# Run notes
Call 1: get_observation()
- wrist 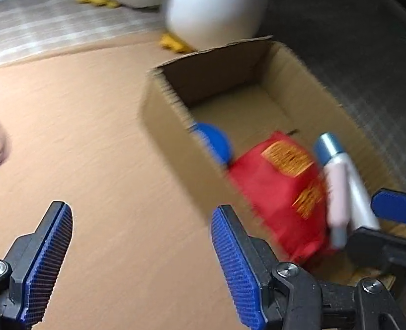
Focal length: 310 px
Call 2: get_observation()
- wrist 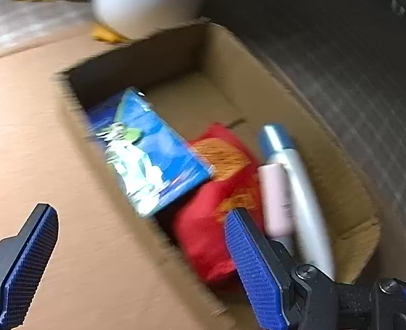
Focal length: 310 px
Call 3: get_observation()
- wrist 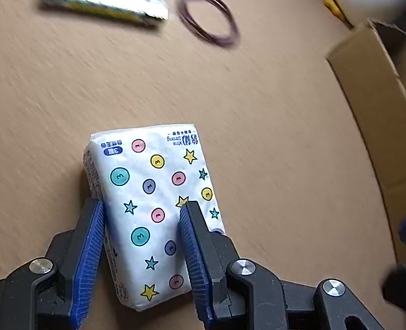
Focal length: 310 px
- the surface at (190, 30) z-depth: 20.6 centimeters.
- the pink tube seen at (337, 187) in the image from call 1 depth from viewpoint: 24.8 centimeters.
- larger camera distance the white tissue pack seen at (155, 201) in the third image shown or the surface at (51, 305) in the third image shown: The white tissue pack seen at (155, 201) in the third image shown.
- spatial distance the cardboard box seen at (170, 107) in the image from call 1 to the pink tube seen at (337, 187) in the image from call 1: 15.6 centimeters.
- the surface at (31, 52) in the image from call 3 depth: 14.2 centimeters.
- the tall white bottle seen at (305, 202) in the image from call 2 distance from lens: 22.8 centimeters.
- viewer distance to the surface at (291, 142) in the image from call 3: 22.4 centimeters.
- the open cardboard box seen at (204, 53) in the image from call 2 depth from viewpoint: 30.9 centimeters.
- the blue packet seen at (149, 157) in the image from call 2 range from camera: 22.2 centimeters.
